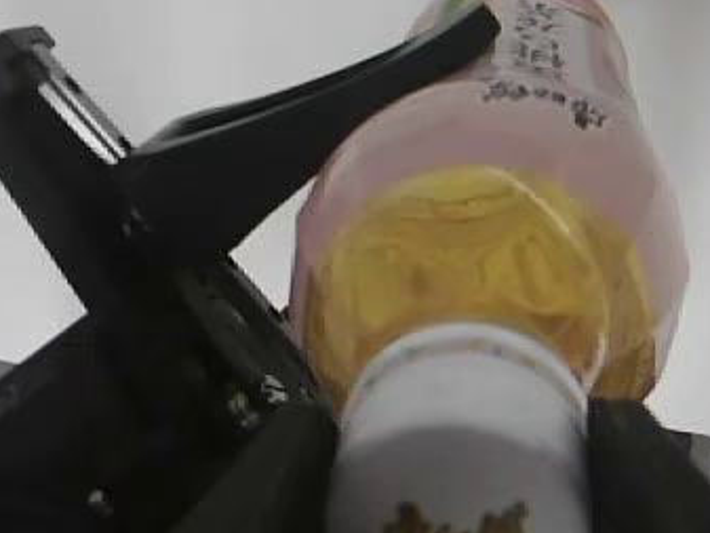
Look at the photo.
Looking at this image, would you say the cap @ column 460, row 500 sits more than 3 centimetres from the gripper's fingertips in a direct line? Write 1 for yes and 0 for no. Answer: 0
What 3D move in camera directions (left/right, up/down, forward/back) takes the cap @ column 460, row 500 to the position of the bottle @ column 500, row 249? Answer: Right: 0.5 centimetres, then up: 2.5 centimetres, then forward: 2.7 centimetres
